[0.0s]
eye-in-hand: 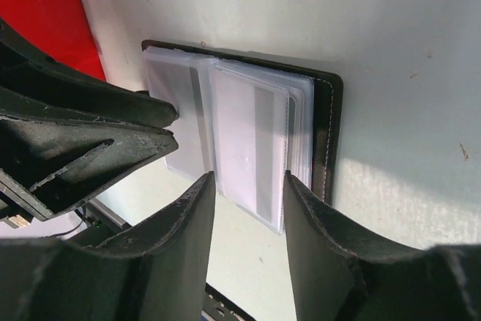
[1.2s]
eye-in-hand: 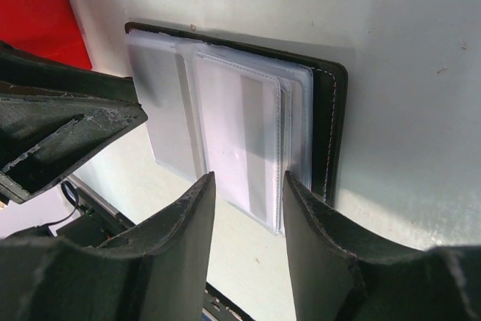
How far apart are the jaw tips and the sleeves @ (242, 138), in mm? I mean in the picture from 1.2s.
roughly 22 millimetres
